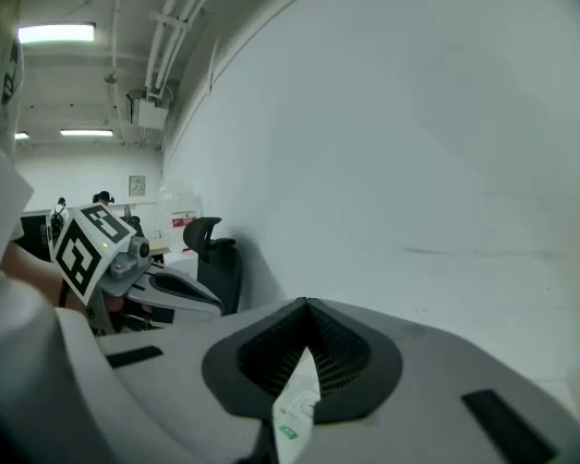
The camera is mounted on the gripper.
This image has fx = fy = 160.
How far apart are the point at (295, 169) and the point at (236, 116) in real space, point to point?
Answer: 559 mm.
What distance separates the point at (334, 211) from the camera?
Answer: 409 mm.
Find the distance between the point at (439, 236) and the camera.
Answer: 242 mm.
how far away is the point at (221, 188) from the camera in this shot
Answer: 891 mm.
